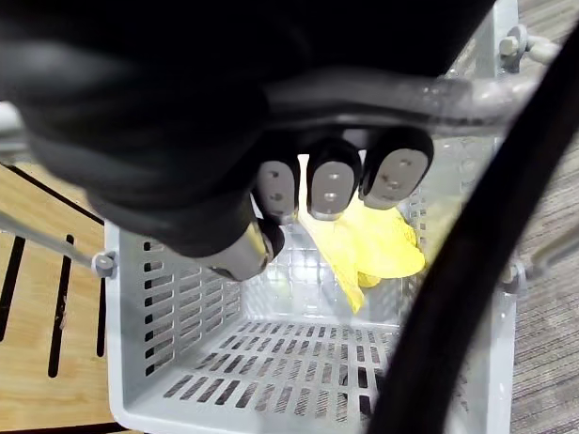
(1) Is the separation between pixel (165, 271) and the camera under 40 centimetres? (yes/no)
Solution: yes
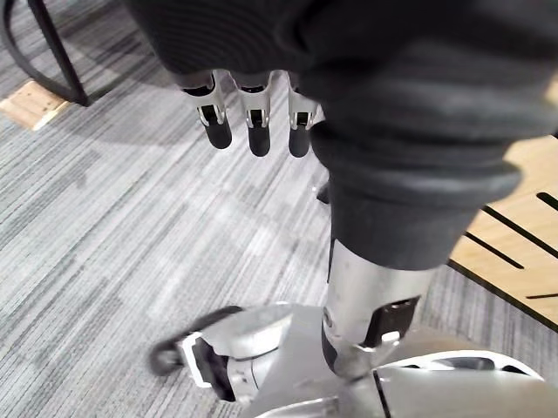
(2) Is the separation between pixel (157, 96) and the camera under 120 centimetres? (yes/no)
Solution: yes
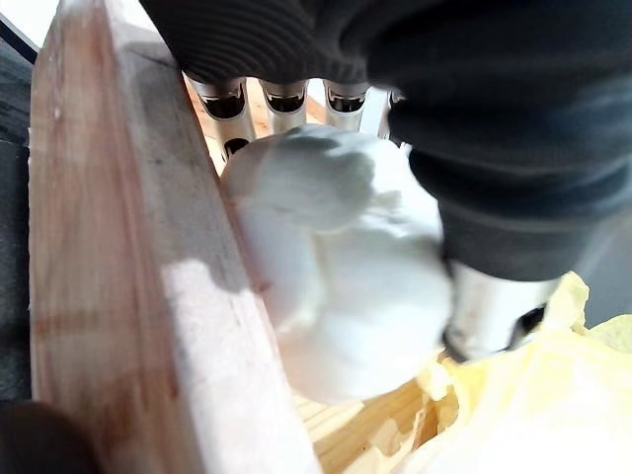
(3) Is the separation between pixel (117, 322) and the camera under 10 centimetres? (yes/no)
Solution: yes
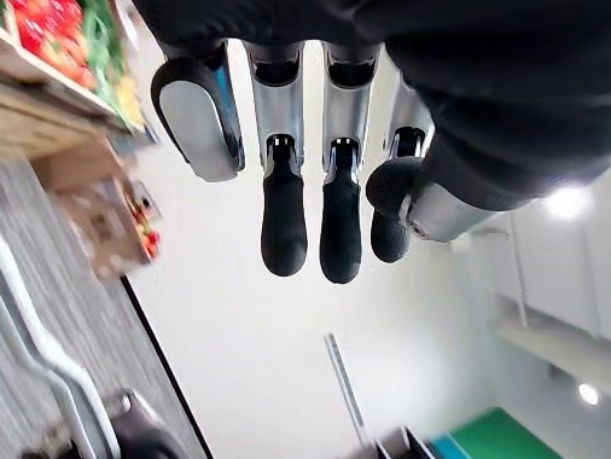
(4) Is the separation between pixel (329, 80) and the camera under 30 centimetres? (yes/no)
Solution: yes
